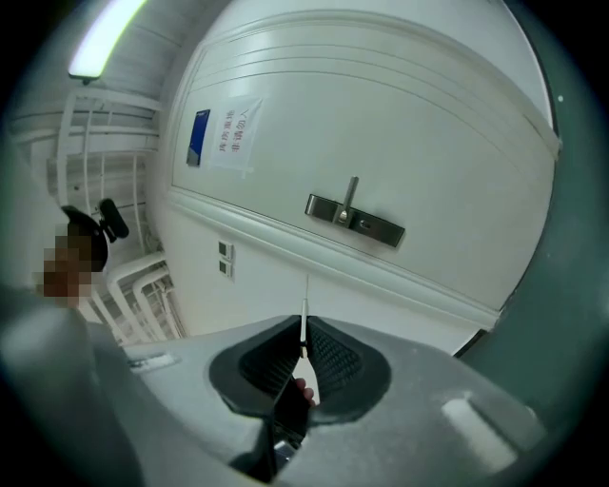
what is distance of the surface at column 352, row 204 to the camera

approximately 423 millimetres

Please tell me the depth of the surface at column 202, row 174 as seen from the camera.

approximately 548 millimetres

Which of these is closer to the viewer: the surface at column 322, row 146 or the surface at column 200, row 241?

the surface at column 322, row 146

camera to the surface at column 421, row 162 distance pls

approximately 322 millimetres

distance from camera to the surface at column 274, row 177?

approximately 465 millimetres

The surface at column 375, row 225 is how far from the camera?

approximately 415 millimetres

